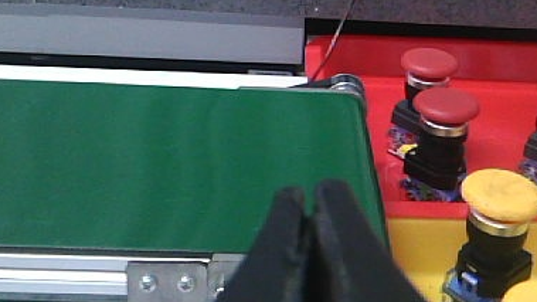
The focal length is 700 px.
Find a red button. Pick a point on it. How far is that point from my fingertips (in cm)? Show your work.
Where the fingertips would meet: at (322, 240), depth ~ 11.7 cm
Red button: at (445, 107), depth ~ 40.2 cm
Ahead = object depth - fingertip depth = 40.2 - 11.7 = 28.5 cm
Right of the fingertips ~ 7.9 cm
Down from the fingertips ~ 0.2 cm
Distance = sqrt(ahead**2 + right**2 + down**2) = sqrt(28.5**2 + 7.9**2 + 0.2**2) = 29.6 cm
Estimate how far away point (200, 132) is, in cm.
37.8
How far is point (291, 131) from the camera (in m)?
0.386
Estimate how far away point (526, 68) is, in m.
0.606
